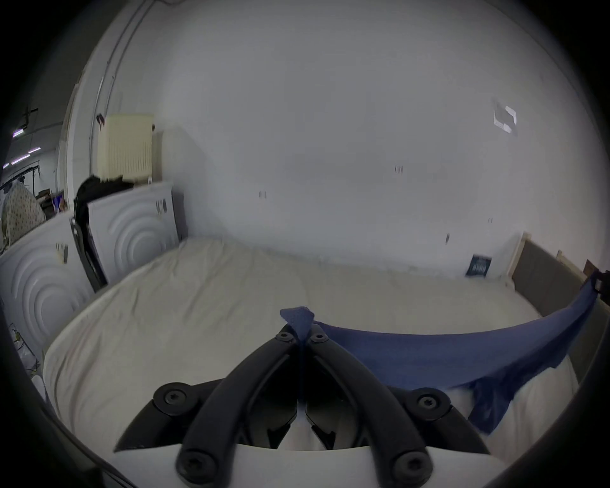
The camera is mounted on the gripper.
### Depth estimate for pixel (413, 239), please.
0.797m

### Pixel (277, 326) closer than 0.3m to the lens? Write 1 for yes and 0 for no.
0

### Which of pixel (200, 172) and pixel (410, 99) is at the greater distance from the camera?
Pixel (200, 172)

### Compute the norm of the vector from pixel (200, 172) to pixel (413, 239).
1.260m

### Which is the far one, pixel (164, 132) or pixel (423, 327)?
Pixel (164, 132)

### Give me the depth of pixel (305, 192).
0.846m

